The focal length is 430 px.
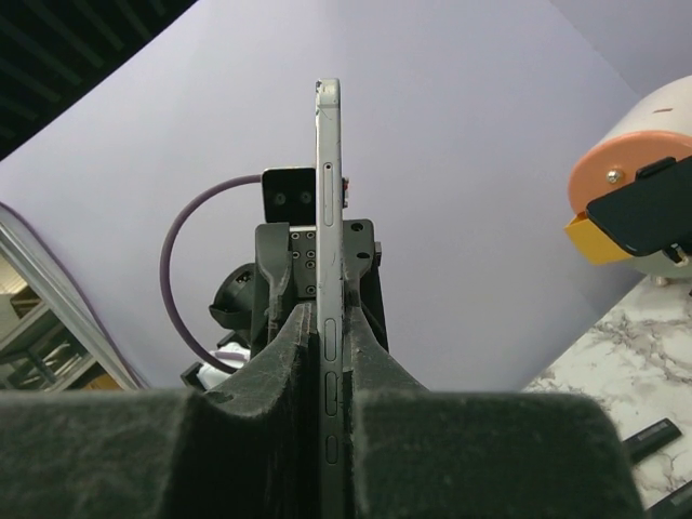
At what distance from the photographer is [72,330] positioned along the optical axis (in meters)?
0.726

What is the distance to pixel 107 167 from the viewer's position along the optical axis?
76.5 centimetres

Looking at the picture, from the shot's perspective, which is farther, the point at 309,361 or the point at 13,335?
the point at 13,335

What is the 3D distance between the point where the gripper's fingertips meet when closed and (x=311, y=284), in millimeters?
111

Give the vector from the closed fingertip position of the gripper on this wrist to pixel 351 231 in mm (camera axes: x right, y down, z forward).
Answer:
(7, -39, 115)

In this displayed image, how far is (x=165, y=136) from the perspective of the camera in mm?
768

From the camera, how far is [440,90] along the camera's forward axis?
0.785 meters

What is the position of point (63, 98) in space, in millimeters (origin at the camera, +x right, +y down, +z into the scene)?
(-1559, -892, 2281)

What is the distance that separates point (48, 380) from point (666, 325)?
9.479 ft

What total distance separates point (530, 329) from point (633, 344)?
7.47 inches

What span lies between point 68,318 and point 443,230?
681 mm

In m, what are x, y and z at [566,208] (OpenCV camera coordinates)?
(0.406, -0.102, 0.790)

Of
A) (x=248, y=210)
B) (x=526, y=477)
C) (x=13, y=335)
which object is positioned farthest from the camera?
(x=13, y=335)

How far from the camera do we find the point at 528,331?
0.787 metres

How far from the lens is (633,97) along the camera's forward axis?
0.793 metres

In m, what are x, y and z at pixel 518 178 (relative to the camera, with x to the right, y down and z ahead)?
(0.316, -0.156, 0.788)

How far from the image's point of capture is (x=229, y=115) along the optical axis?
77.2 centimetres

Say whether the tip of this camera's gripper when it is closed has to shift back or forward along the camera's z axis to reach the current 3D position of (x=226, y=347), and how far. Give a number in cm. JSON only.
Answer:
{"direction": "forward", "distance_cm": 38.2}

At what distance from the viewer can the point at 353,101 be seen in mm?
780

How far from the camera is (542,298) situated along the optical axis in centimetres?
78.8

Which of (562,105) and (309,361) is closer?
(309,361)

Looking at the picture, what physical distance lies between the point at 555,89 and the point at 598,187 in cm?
27.2

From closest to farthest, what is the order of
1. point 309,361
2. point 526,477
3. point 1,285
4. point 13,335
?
point 526,477, point 309,361, point 13,335, point 1,285

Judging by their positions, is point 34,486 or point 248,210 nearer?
point 34,486

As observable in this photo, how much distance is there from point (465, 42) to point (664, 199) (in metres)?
0.564

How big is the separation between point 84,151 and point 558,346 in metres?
0.944

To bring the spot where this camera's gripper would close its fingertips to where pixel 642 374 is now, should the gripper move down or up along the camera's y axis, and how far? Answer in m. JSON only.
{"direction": "down", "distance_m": 0.128}
